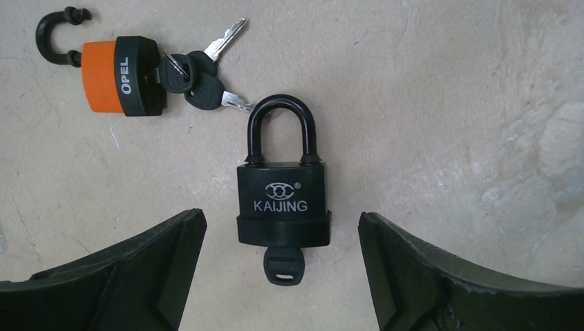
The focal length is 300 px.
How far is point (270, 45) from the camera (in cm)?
17.8
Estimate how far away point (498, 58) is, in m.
0.16
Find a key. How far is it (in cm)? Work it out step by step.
Location: (177, 72)
Edges: (175, 92), (179, 54)
Size in the image = √((179 − 175)² + (92 − 54)²) = 38 px
Real size ≈ 2.2 cm
Distance = focal length × real size ÷ size in the image = 300 × 2.2 ÷ 38 = 17.4 cm
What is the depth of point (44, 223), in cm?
22.6
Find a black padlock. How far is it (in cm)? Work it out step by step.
Location: (284, 215)
Edges: (284, 94), (284, 285)
Size in the image = 285 − 94 = 191 px
Real size ≈ 11.9 cm
Distance = focal length × real size ÷ size in the image = 300 × 11.9 ÷ 191 = 18.7 cm
